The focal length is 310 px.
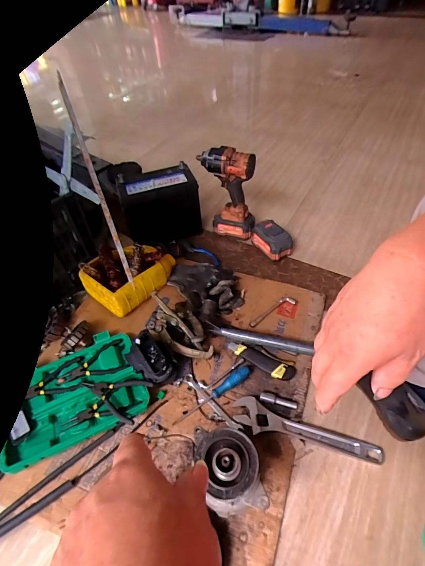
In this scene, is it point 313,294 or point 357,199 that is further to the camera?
point 357,199

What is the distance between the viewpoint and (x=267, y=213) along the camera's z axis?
3.885 feet

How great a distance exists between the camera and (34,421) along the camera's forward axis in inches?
25.89

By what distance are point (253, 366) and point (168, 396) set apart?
0.206m

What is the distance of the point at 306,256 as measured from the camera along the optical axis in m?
0.976

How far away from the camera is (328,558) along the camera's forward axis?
51.0cm

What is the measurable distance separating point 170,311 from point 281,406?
0.327 m

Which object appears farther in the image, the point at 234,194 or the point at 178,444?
the point at 234,194

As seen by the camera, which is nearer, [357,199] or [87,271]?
[87,271]

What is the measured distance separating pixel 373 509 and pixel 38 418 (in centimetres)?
67.8

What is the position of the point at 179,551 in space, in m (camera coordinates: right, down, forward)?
(-0.013, 0.108, 0.125)

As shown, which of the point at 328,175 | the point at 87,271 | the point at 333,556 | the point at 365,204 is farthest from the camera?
the point at 328,175

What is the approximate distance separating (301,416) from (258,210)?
76.9 centimetres

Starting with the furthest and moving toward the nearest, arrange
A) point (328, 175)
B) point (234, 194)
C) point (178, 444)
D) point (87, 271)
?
point (328, 175) > point (234, 194) > point (87, 271) > point (178, 444)

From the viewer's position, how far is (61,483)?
0.591 meters

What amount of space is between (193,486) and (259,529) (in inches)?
18.24

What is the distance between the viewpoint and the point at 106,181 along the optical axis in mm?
1201

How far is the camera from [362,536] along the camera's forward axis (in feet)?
1.726

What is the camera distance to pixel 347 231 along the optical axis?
3.564 feet

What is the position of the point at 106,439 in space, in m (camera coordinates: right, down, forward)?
(-0.218, 0.323, 0.639)

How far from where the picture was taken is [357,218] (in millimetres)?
1127

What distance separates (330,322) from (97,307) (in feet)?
2.386

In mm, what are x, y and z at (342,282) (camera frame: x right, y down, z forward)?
(379, -1, 903)
